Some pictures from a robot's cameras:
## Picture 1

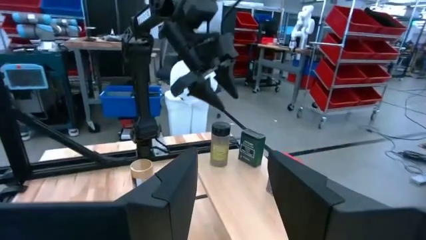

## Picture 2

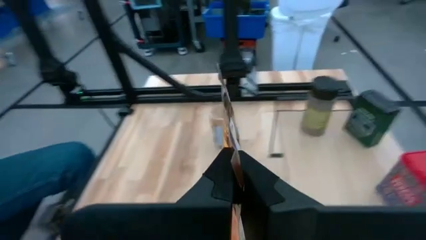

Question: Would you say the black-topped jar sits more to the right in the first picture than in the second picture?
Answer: no

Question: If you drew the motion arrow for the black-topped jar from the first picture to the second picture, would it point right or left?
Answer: right

